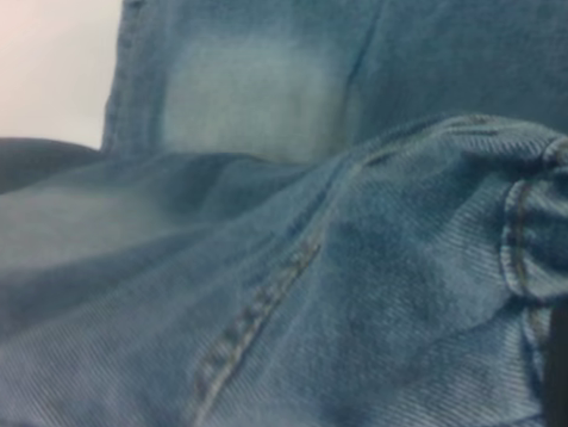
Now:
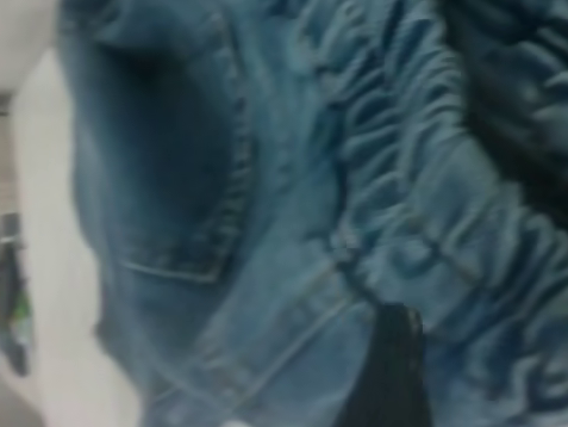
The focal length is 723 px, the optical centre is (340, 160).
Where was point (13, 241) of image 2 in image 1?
out of view
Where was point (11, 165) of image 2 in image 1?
out of view
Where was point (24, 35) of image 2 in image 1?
out of view
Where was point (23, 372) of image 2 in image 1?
out of view
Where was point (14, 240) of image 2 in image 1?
out of view
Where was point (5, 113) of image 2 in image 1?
out of view
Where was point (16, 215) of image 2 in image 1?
out of view
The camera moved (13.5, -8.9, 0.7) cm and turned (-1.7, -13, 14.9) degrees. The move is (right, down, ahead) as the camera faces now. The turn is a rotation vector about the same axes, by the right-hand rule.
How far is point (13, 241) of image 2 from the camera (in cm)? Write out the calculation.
Match in image 1: out of view, so can't triangulate
Depth by eye: about 184.4 cm
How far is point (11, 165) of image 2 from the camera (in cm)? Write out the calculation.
Match in image 1: out of view, so can't triangulate
Depth by eye: about 103.2 cm
